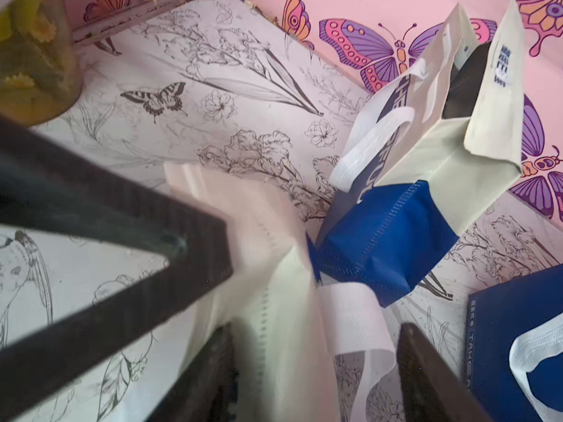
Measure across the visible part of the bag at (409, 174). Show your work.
Real size ≈ 30.3 cm
Edges: (320, 270), (526, 50)
Apparent size = √((526 − 320)² + (270 − 50)²) = 301 px
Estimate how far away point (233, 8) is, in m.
0.638
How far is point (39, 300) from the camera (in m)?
0.297
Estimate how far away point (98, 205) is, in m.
0.060
